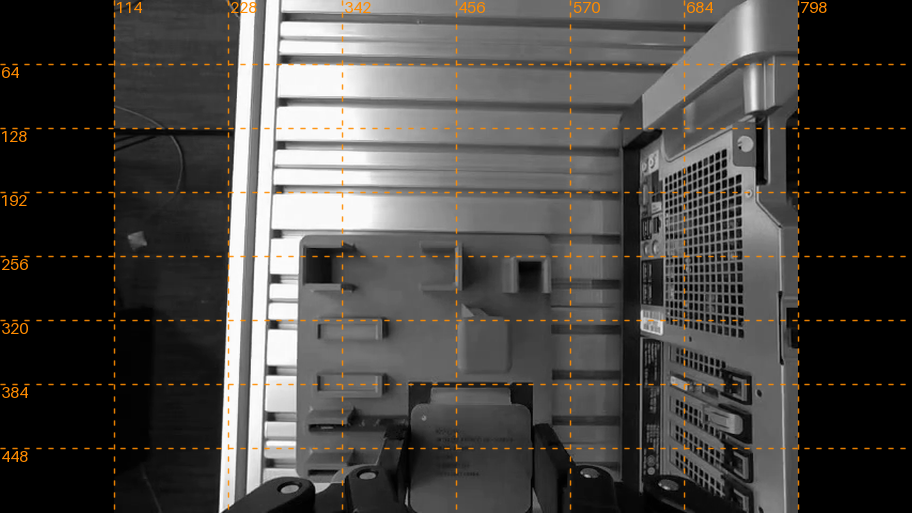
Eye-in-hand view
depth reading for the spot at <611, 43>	38.1 centimeters
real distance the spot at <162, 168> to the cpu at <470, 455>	141.2 centimeters
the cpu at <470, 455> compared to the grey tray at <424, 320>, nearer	The cpu
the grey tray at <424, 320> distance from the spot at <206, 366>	109.0 centimeters
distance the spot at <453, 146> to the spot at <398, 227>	8.6 centimeters
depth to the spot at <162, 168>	121.2 centimeters
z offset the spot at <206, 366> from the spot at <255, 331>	81.4 centimeters
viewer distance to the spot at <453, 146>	37.7 centimeters
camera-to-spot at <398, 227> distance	37.3 centimeters
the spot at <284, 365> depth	36.8 centimeters
